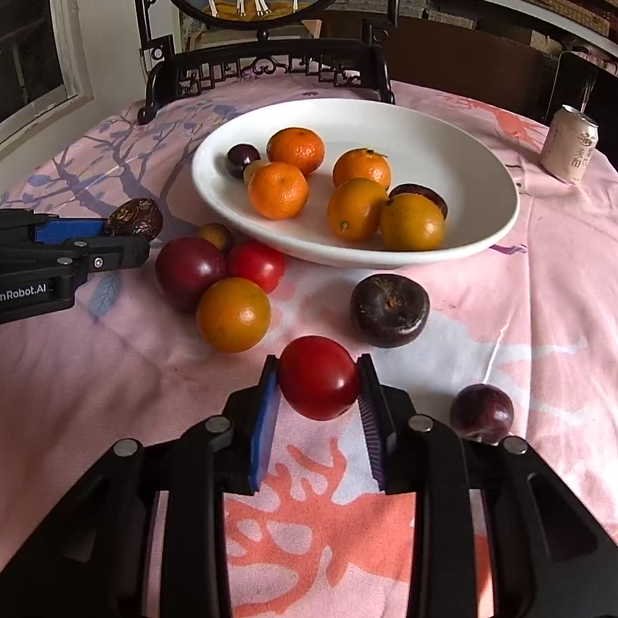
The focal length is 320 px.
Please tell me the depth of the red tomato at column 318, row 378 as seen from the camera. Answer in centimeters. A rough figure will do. 11 cm
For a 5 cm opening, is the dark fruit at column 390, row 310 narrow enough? yes
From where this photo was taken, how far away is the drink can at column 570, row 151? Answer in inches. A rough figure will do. 10 in
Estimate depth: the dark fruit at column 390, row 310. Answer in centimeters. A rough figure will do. 15 cm
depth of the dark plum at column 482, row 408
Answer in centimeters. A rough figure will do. 11 cm
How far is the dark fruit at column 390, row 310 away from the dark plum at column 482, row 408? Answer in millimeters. 64 mm
